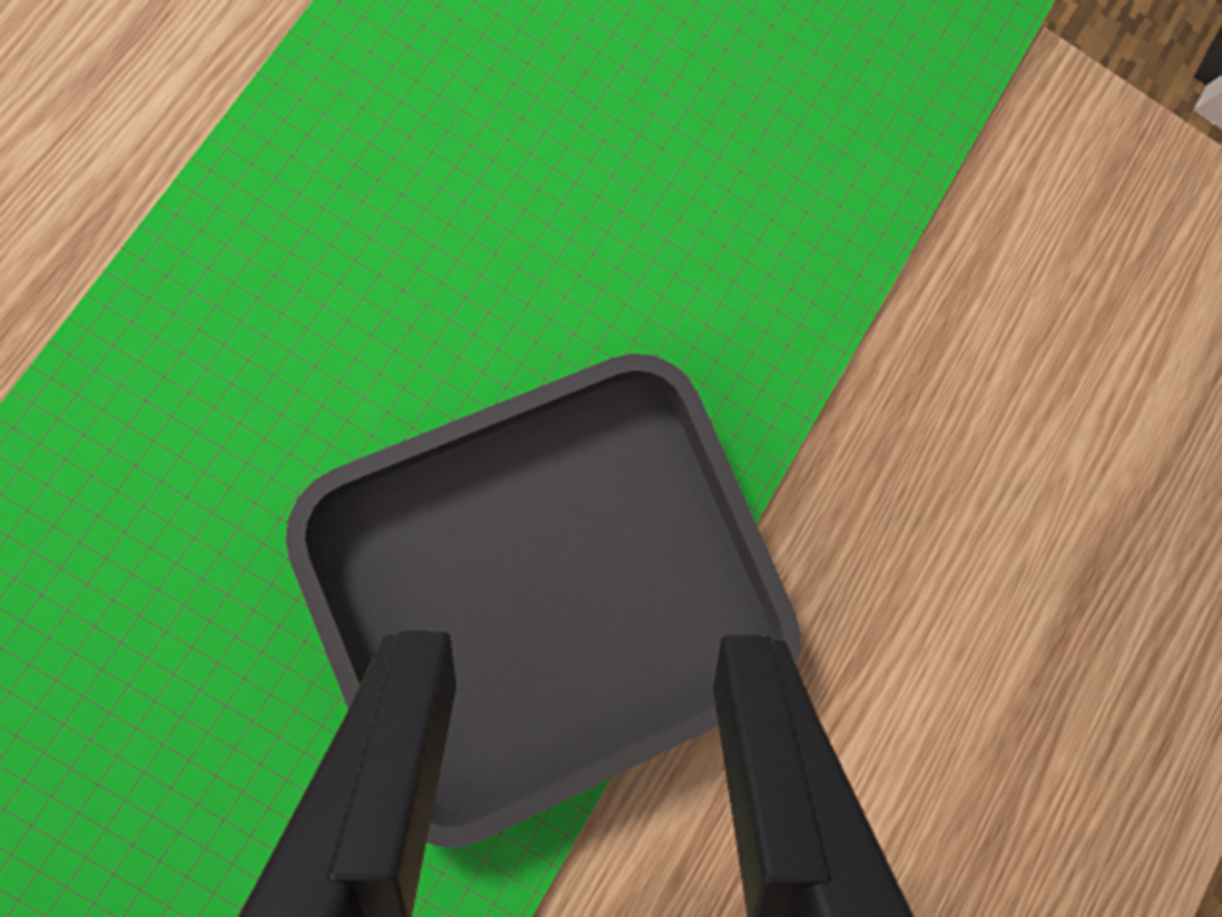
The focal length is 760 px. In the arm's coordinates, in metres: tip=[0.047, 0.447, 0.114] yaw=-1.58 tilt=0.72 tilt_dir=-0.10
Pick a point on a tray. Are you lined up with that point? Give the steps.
Tray: pixel (547, 581)
Spot straight below the gripper: (563, 617)
Gap right in the picture ≈ -0.005 m
Gap up in the picture ≈ 0.010 m
Picture right, in the arm's axes = (cos(yaw), sin(yaw)) = (cos(-1.58), sin(-1.58)) = (-0.009, -1.000)
Picture up, in the arm's axes = (-sin(yaw), cos(yaw)) = (1.000, -0.009)
Move = gap right · picture right + gap up · picture up = -0.005 · (-0.009, -1.000) + 0.010 · (1.000, -0.009) = (0.010, 0.005) m
New position = tip + move = (0.047, 0.447) + (0.010, 0.005) = (0.057, 0.452) m
Distance to move = √(0.010² + 0.005²) = 0.011 m
Lined up (within 0.02 m)? 0.011 < 0.02, so yes
